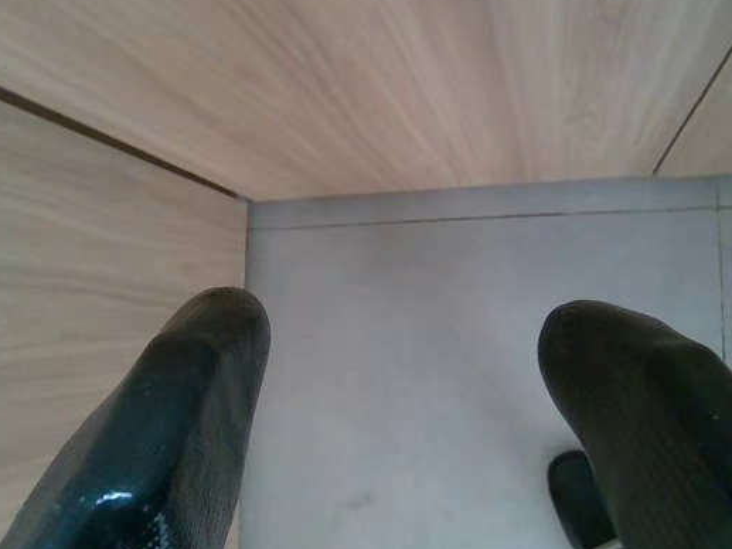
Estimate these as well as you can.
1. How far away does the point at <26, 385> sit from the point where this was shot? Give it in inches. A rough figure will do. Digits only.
17
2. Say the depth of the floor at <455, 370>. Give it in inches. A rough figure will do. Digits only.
27
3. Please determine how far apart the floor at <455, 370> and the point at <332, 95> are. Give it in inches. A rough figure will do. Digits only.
15
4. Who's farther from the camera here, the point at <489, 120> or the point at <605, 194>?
point at <605, 194>
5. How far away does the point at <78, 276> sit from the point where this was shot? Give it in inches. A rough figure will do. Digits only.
19
